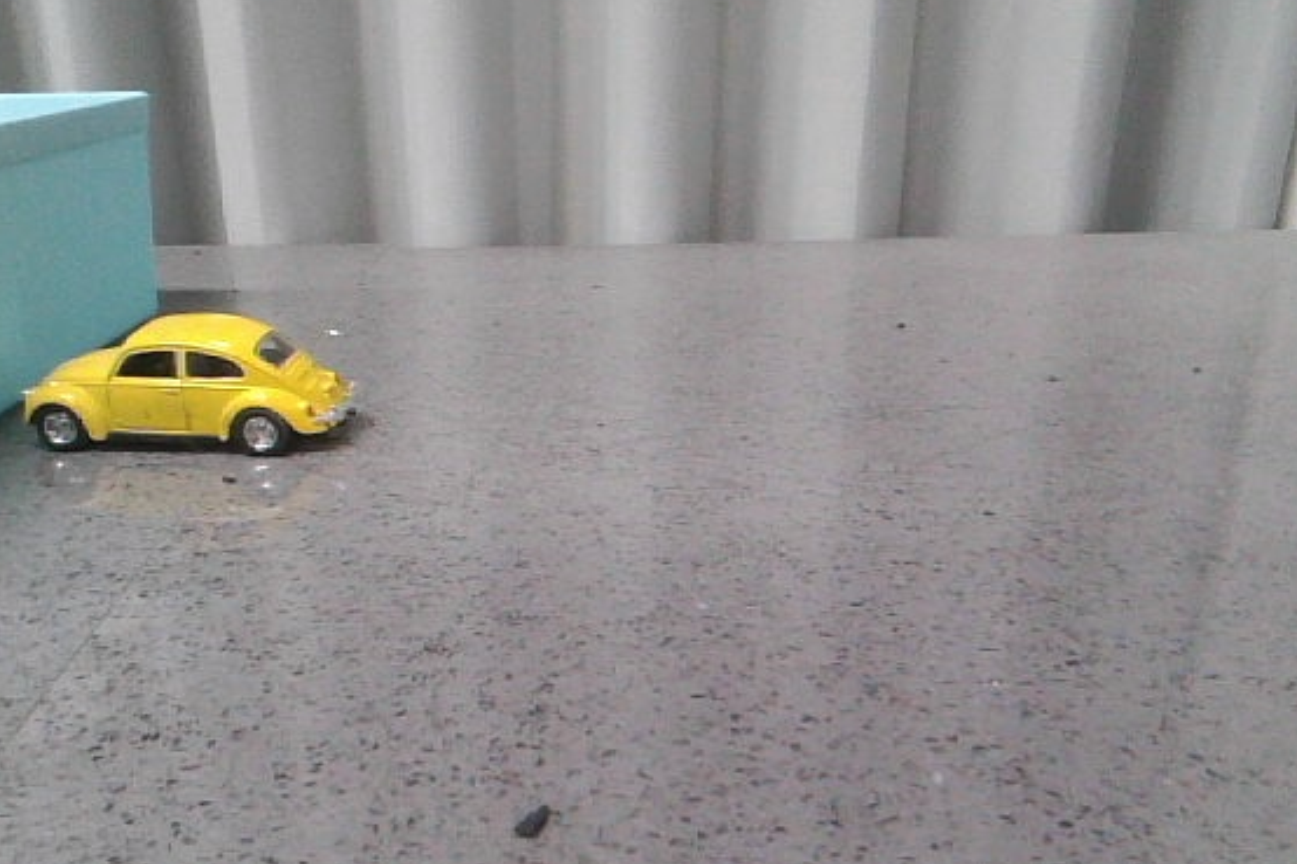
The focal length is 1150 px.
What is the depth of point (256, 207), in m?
0.72
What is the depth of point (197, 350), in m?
0.38
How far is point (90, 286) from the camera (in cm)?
49.0
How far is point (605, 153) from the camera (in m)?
0.71
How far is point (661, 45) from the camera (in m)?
0.68
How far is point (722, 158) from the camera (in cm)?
78.5
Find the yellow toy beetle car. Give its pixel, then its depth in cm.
(237, 378), 37.9 cm
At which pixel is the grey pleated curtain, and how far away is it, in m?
(289, 101), 0.714 m
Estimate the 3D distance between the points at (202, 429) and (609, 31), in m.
0.43
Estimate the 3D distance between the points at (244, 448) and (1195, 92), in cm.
64.8
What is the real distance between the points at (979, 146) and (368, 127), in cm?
40.3
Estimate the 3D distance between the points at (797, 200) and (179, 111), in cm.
42.4
